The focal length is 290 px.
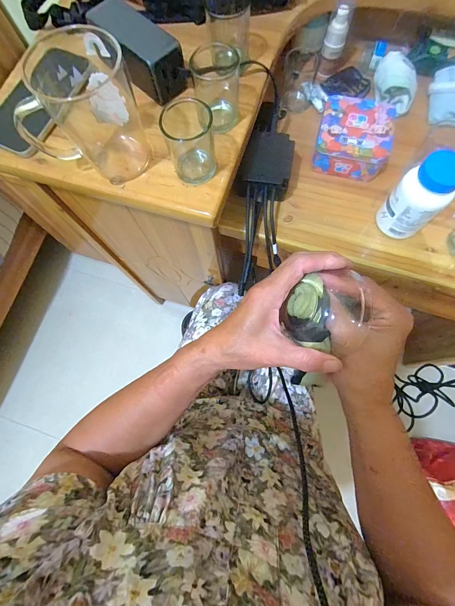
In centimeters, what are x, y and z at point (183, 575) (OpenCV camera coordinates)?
(-2.9, 17.7, 18.6)

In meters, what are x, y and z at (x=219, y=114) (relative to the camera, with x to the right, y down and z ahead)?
(-0.010, -0.240, 0.364)

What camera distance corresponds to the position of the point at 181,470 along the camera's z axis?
274 millimetres

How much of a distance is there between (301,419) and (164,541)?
340 mm

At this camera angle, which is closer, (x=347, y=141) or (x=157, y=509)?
(x=157, y=509)

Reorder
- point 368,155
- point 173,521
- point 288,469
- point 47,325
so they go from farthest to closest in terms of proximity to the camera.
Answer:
point 47,325 → point 368,155 → point 288,469 → point 173,521

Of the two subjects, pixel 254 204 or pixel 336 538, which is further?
pixel 254 204

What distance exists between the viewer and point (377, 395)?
0.251 m

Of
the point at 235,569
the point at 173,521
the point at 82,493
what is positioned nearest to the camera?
the point at 235,569

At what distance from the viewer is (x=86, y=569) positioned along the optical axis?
0.180 meters

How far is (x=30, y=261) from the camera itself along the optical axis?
103.1 centimetres

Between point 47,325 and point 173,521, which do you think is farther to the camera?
point 47,325

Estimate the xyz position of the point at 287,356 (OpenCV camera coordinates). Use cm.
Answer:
(5.3, 4.7, 25.3)

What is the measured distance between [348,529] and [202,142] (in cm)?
44.4

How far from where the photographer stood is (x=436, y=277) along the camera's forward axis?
1.287 ft

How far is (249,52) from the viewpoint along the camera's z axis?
0.380 m

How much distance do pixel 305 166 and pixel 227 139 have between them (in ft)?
0.532

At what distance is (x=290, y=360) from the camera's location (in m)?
0.252

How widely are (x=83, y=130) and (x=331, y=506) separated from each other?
53.0 centimetres

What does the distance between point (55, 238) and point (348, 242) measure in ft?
3.623

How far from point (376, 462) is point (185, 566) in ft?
0.615

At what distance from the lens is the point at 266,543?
9.39 inches

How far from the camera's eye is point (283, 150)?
40.1 centimetres
